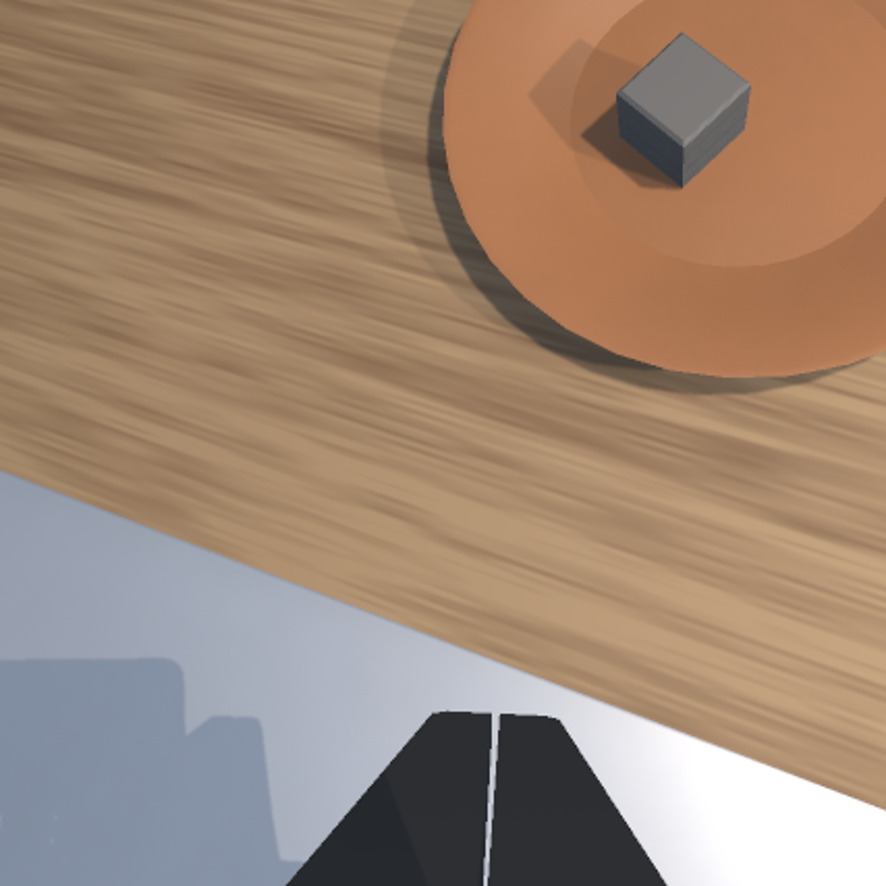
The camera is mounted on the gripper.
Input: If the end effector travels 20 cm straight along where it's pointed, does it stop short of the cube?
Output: Yes.
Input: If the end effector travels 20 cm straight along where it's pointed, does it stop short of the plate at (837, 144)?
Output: Yes.
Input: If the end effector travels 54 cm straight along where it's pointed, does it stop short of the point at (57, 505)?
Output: No.
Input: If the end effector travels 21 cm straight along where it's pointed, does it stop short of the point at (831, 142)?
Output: Yes.
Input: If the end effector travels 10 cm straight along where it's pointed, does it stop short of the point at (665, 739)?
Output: Yes.
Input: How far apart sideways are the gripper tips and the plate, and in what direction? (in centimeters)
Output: Right 11 cm.
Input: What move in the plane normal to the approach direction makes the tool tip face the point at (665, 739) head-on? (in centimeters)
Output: Right 5 cm, down 17 cm.
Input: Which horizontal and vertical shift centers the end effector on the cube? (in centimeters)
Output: Right 5 cm, up 1 cm.
